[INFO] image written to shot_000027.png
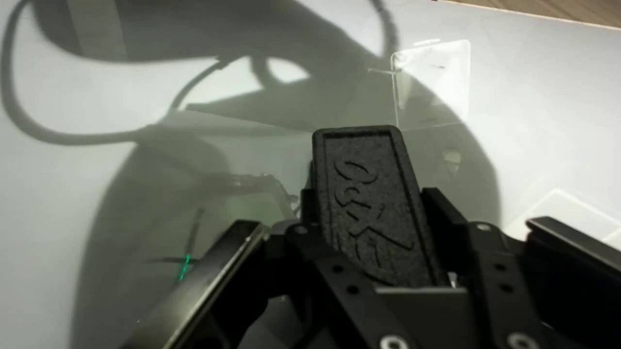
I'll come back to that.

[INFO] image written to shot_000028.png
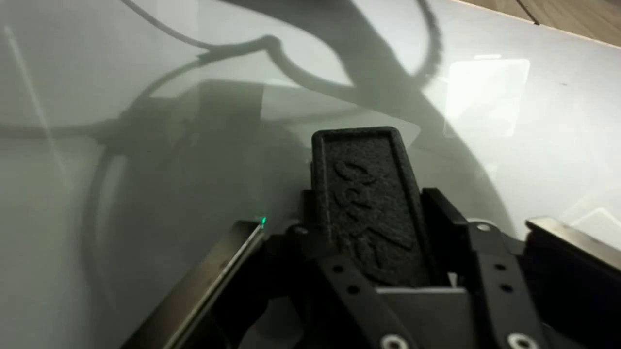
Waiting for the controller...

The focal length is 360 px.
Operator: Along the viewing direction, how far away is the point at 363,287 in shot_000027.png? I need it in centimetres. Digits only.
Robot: 8.8
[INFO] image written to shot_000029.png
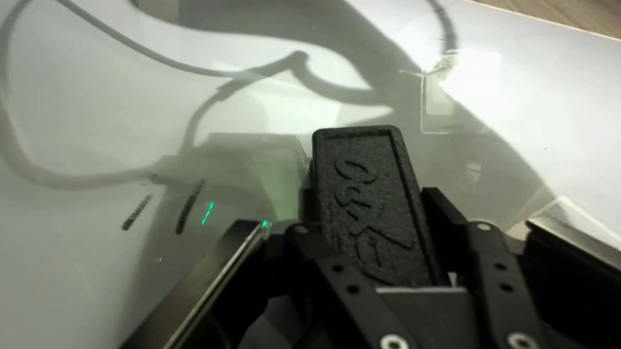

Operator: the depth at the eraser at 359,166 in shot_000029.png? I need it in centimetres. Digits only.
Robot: 16.8
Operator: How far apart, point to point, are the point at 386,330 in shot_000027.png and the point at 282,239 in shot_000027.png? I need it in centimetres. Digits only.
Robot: 6.0
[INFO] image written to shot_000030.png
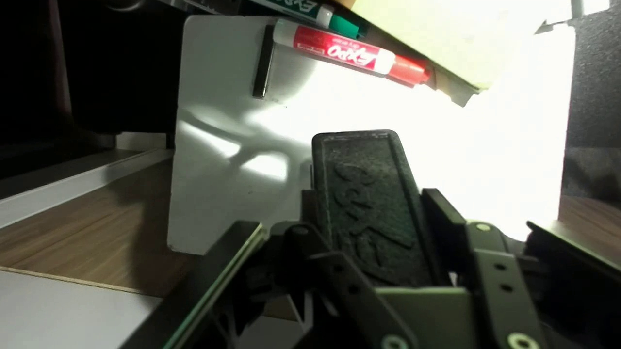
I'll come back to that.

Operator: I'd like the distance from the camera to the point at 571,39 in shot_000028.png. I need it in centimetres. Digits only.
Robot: 61.0
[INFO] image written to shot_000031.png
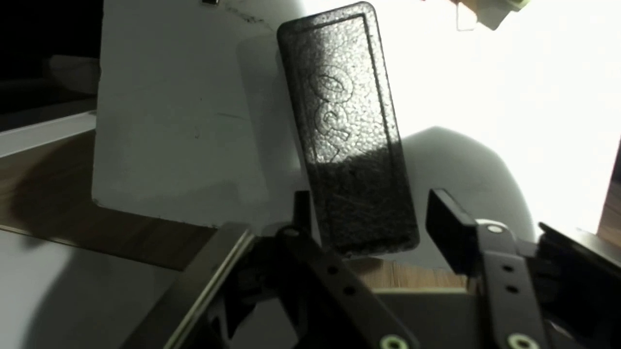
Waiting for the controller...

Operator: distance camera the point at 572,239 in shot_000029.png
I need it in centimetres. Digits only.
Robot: 11.5
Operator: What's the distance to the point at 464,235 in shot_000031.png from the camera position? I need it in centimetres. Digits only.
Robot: 13.1
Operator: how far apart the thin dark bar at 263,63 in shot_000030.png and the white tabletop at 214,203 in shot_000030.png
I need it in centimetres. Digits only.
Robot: 12.5
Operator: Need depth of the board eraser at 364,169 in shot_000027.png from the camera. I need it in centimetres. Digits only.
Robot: 17.4
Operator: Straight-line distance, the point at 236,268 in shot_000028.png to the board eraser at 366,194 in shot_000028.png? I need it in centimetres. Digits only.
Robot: 7.6
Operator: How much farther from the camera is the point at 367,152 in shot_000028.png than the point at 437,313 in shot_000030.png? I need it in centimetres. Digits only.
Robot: 9.0
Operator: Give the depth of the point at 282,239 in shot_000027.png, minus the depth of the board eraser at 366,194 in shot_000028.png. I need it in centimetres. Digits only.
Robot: -3.4
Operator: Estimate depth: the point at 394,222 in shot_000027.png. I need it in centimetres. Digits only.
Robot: 15.3
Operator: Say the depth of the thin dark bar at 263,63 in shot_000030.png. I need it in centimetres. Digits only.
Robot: 29.8
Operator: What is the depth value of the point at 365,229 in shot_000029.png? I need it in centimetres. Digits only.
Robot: 14.4
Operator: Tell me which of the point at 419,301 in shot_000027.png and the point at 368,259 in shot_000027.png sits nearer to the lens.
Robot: point at 419,301 in shot_000027.png
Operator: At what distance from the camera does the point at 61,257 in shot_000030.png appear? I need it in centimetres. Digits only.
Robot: 58.4
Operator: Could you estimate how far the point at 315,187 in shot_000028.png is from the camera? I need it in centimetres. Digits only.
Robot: 16.2
